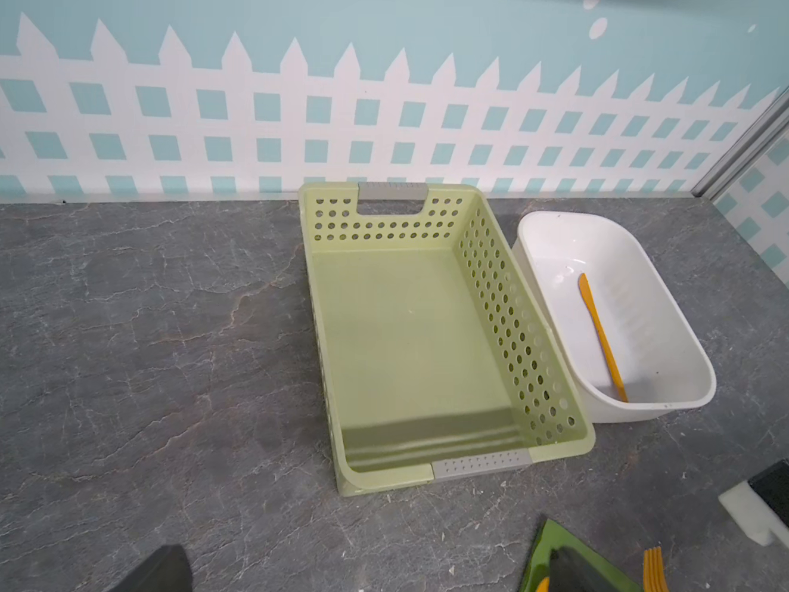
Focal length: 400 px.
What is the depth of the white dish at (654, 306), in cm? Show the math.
Real size: about 25.5 cm
Opposite edges: (571, 212), (659, 416)
Apparent size = sqrt((659 - 571)^2 + (416 - 212)^2) = 222 px
Depth = focal length * real size / apparent size = 400 * 25.5 / 222 = 45.9 cm
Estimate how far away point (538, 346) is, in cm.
37.5
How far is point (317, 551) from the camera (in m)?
0.320
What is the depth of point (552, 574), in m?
0.093
